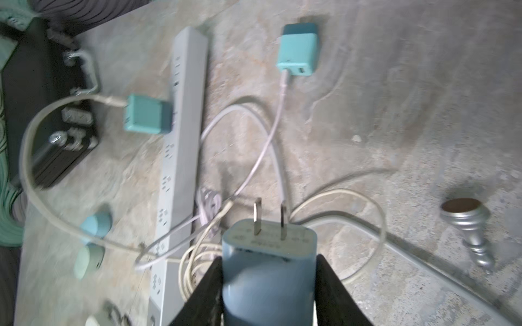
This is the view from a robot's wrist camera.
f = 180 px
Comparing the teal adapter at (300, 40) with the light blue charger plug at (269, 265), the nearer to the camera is the light blue charger plug.
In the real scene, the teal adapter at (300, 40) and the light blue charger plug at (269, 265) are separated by 21.5 cm, point to point.
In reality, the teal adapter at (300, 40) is 4.3 cm wide.
